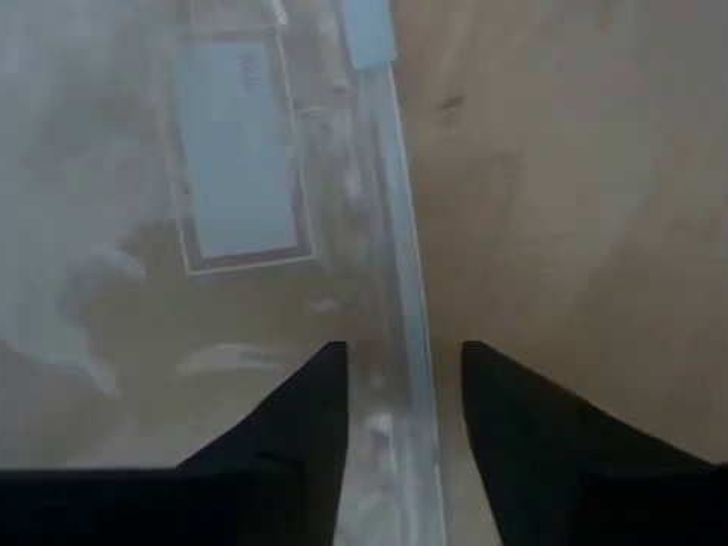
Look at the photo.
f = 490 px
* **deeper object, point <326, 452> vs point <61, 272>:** Point <61, 272>.
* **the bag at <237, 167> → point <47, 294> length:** 0.05 meters.
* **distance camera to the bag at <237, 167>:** 0.11 meters.
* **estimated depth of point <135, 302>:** 0.11 meters.
